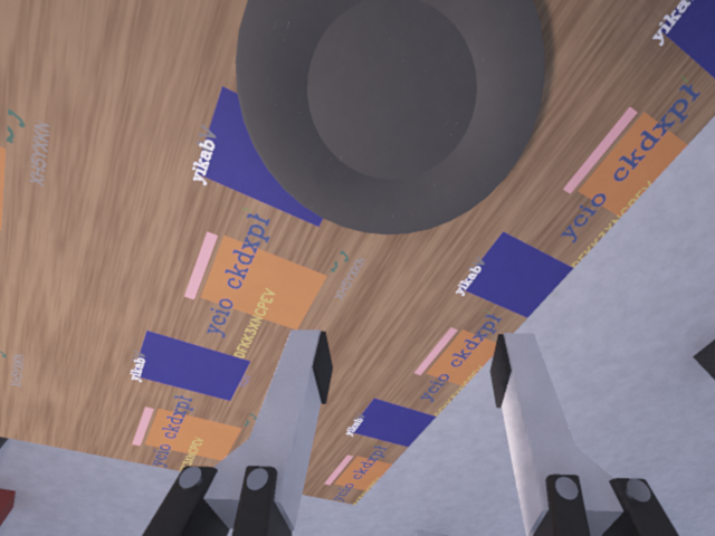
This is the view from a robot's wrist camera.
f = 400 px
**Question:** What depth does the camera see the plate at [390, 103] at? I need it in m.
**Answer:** 0.32m

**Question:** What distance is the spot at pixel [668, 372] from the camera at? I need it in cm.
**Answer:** 161cm

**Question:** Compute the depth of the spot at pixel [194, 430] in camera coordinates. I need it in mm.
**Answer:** 558mm

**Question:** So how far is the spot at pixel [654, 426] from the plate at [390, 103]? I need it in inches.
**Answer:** 90in

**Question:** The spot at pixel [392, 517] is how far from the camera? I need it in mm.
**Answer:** 2263mm

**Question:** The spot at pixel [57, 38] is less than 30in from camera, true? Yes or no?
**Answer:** yes

